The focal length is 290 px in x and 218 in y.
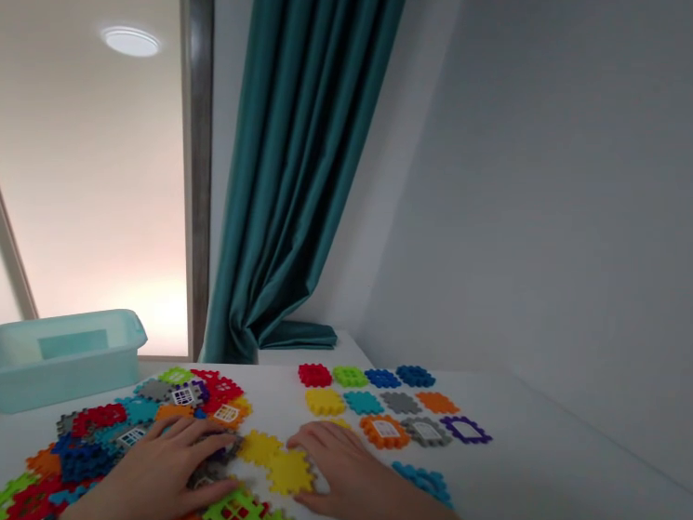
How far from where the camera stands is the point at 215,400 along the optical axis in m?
0.412

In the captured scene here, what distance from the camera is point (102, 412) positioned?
1.046 ft

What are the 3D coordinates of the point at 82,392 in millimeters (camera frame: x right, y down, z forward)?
(-403, 279, 334)

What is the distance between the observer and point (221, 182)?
942 mm

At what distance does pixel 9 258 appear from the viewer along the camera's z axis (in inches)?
32.43

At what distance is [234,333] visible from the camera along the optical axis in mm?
1075

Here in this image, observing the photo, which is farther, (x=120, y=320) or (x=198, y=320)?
(x=198, y=320)

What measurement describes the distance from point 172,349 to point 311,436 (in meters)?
1.278

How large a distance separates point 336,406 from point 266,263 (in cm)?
64.7

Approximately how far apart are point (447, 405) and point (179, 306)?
1128 millimetres

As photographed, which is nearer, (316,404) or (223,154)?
(316,404)

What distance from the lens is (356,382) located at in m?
0.551

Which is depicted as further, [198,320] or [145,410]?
[198,320]

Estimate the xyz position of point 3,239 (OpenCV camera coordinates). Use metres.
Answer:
(-1.315, -0.127, 0.789)

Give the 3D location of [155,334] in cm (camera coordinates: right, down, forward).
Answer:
(-90.6, 48.1, 118.7)

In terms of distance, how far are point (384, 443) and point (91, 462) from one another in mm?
384

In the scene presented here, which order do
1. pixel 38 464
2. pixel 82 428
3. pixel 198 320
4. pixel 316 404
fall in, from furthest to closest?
pixel 198 320
pixel 316 404
pixel 82 428
pixel 38 464

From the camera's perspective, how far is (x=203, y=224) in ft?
3.165

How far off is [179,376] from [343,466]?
0.337m

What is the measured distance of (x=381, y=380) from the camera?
1.930ft

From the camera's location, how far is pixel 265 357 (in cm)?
100.2

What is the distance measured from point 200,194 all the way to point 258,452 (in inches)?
36.94

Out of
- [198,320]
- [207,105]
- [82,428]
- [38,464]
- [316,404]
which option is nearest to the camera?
[38,464]
